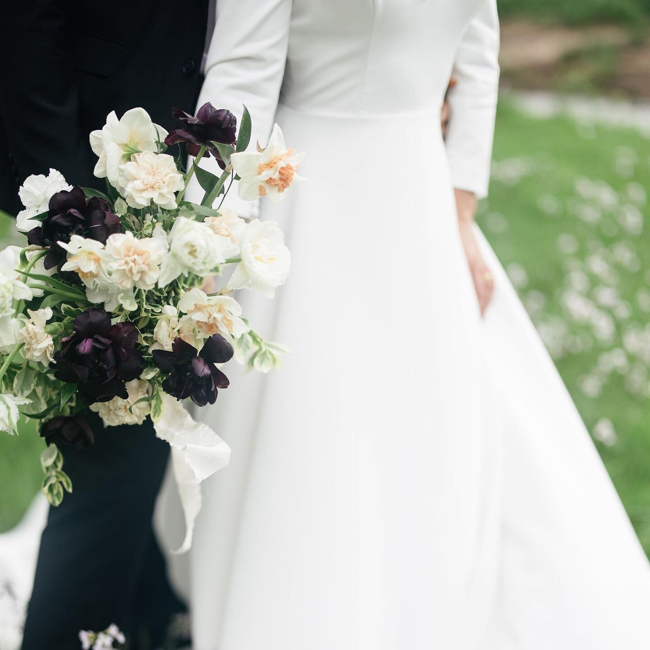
Operator: I want to know how far the white silk ribbon is from the camera.
Robot: 1.36 m
Operator: I want to know how far the dark purple tulip at column 99, row 356 is from the camera.
Robot: 1.25 m
Operator: I want to know how far the green stem at column 191, row 172 is from the camera.
Robot: 1.34 m
